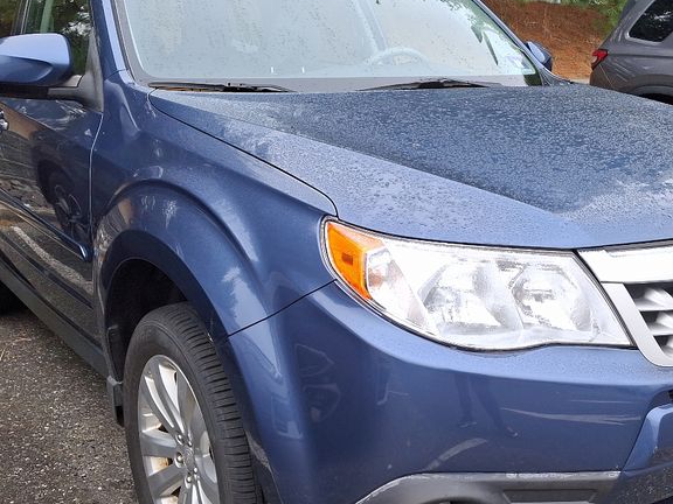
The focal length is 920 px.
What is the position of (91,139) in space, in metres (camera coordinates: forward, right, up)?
(2.59, -0.67, 0.31)

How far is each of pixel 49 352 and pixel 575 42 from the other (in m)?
12.2

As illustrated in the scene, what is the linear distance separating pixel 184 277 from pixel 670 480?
3.64ft

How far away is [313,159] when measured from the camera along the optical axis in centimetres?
198

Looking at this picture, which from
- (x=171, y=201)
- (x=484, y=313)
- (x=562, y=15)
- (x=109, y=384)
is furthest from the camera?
(x=562, y=15)

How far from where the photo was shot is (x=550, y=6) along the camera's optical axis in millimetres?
14806

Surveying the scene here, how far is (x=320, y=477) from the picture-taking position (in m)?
1.78

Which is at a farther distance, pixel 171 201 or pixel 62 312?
pixel 62 312

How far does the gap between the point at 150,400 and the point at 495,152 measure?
3.52 ft

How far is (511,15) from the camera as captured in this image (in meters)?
14.5

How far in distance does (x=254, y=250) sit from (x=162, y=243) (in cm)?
32

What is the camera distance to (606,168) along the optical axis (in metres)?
2.05

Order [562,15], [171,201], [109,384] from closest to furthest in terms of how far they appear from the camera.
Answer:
[171,201]
[109,384]
[562,15]

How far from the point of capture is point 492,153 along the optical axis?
210cm

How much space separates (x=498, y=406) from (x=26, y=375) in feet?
8.99

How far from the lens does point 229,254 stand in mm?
1949

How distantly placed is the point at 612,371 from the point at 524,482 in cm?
27

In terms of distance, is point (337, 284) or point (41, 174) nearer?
point (337, 284)

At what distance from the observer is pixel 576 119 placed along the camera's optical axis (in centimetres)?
248

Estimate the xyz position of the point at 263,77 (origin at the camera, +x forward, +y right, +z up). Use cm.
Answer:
(264, -20, 50)

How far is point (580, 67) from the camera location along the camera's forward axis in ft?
44.0

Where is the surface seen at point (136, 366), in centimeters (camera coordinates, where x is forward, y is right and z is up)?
(238, -51, -29)
